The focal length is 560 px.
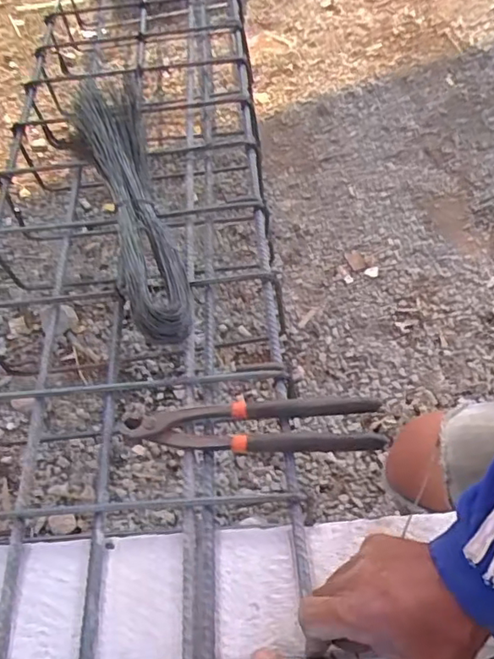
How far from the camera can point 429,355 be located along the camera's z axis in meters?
0.776

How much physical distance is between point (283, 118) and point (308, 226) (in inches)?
12.05

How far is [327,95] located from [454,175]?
32.6 centimetres

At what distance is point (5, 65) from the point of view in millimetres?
1234

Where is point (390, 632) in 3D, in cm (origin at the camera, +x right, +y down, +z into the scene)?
(8.7, 18.3, 34.1)

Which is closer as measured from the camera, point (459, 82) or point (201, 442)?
point (201, 442)

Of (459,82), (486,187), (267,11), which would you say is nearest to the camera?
(486,187)

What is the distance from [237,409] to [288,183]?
62.2 centimetres

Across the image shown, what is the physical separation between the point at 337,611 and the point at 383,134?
3.031 ft

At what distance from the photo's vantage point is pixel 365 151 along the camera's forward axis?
1.046m

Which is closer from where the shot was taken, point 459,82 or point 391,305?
point 391,305

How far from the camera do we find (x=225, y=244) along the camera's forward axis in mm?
924

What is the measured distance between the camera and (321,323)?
821mm

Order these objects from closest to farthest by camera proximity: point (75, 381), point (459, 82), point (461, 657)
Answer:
point (461, 657)
point (75, 381)
point (459, 82)

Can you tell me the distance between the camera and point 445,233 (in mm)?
904

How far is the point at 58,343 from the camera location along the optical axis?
2.704ft

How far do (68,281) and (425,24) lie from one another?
1.000 metres

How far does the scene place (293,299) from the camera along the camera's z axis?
85.2 centimetres

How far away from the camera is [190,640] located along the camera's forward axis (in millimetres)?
404

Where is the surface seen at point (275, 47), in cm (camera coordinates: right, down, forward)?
(6.3, -62.8, 126.2)

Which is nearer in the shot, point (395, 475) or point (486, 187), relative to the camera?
point (395, 475)

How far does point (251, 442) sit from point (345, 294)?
43.0cm

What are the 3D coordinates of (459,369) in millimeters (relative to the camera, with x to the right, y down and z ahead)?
(285, 53, 759)
